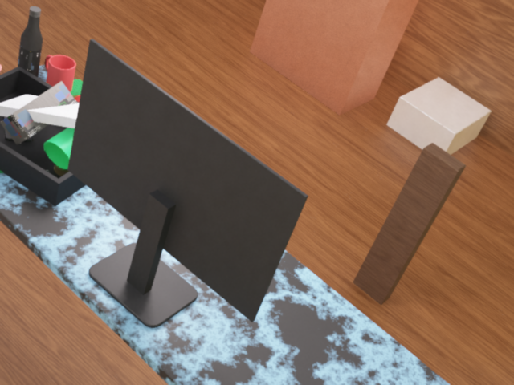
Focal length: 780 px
Query: What's the straight distance from pixel (x=46, y=147) over to the monitor located at (x=177, y=196)? (in metres)
Result: 0.53 meters.
Query: What's the straight distance from pixel (x=186, y=168) over to the bottle located at (x=31, y=43)? (in metres)
Result: 0.87 meters.
Query: What's the straight distance from the box located at (x=23, y=119) over to the mug located at (x=60, y=70)? (in metres)
Result: 0.33 meters.
